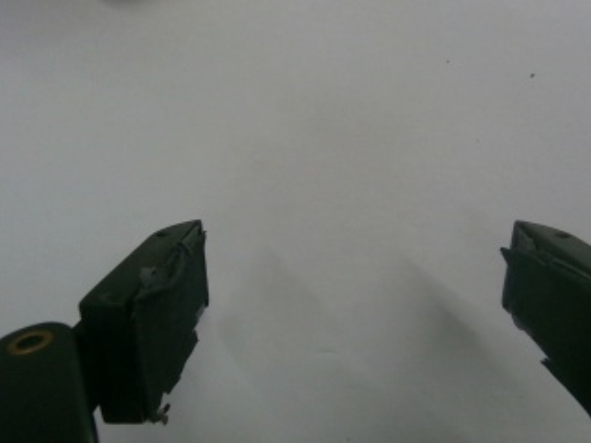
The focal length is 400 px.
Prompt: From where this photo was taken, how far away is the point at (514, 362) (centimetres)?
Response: Around 11.0 centimetres.

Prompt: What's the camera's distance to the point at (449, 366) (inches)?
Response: Around 4.3 inches.

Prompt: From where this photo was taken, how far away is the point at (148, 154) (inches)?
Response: Around 5.4 inches.

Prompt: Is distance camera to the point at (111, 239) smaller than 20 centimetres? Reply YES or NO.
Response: YES.

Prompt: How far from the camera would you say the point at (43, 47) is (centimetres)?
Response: Around 15.8 centimetres.

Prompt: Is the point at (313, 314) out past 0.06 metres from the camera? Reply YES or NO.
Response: YES.

